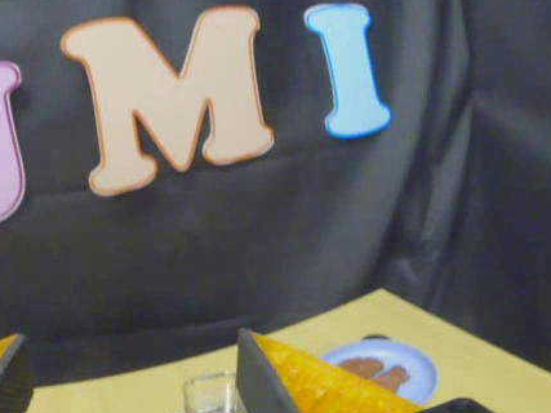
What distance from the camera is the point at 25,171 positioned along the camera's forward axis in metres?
0.604

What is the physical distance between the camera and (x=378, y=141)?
1.008 meters

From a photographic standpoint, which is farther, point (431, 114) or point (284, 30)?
point (431, 114)

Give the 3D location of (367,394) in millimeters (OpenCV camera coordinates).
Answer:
(29, 58, 105)

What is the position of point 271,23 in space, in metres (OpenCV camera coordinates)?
(0.013, -0.424, 0.802)

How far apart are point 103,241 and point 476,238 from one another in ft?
3.617

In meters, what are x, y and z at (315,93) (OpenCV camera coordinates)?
(0.096, -0.272, 0.886)

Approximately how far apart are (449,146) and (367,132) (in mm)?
375

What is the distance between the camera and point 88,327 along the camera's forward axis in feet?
2.349

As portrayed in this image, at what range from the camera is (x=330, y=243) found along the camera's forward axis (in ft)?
3.192

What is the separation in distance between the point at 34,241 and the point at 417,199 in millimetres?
944

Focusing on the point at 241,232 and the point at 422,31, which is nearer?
the point at 241,232

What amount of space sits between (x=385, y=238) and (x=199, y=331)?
516mm

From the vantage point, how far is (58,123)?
619mm

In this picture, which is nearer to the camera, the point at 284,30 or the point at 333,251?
the point at 284,30

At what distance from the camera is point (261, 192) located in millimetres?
852

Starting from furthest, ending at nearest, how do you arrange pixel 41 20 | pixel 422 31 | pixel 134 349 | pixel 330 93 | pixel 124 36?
1. pixel 422 31
2. pixel 330 93
3. pixel 134 349
4. pixel 124 36
5. pixel 41 20

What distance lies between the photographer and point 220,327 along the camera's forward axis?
0.864 meters

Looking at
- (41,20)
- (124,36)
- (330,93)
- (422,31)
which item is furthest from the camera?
(422,31)

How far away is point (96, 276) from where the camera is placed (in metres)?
0.705

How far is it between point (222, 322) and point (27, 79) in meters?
0.665

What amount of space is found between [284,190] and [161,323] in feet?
1.295

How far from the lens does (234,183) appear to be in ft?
2.676
